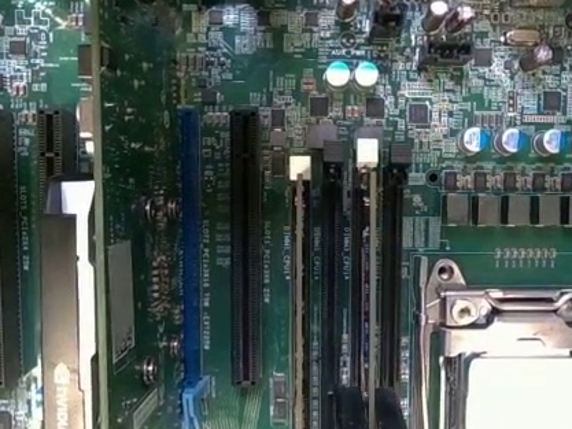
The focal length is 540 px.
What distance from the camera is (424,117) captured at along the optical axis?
18.1 centimetres

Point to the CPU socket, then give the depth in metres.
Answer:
(530, 357), 0.175 metres

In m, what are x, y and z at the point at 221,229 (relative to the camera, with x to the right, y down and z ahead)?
(-0.021, 0.005, 0.184)

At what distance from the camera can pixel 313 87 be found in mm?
182

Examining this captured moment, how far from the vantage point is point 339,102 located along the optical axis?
0.598 ft

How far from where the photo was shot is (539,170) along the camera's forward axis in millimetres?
179

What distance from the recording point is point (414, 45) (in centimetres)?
18.1

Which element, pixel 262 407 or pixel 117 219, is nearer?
pixel 117 219

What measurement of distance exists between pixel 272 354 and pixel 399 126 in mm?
89

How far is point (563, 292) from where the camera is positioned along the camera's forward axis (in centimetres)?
17.7

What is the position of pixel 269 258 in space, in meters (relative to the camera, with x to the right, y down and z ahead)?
(-0.005, 0.015, 0.184)

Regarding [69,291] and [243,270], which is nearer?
[69,291]

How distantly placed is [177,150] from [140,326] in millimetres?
58

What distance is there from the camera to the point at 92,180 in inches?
4.78

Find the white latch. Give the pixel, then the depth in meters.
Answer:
(366, 152), 0.163 meters

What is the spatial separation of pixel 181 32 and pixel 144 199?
0.072 metres

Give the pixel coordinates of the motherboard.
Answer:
[532,84]

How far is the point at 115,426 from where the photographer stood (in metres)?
0.120

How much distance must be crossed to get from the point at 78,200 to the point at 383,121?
10.4 centimetres
